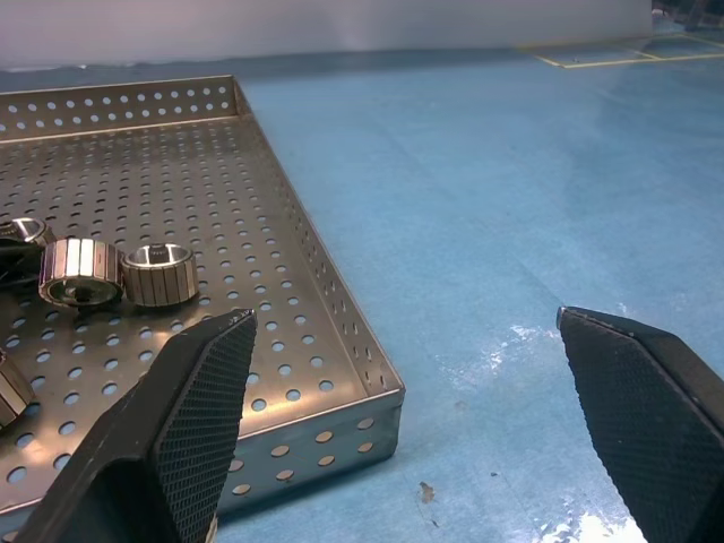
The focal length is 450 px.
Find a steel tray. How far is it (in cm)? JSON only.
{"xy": [129, 166], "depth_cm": 35.1}
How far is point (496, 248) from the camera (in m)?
0.304
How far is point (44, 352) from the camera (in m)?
0.208
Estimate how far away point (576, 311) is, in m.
0.098
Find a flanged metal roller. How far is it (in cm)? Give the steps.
Location: (160, 270)
Opposite edges: (155, 245), (164, 305)
Size in the image = sqrt((164 - 155)^2 + (305 - 245)^2) = 61 px
Actual size ≈ 3.1 cm
Depth = focal length * actual size / size in the image = 450 * 3.1 / 61 = 22.9 cm
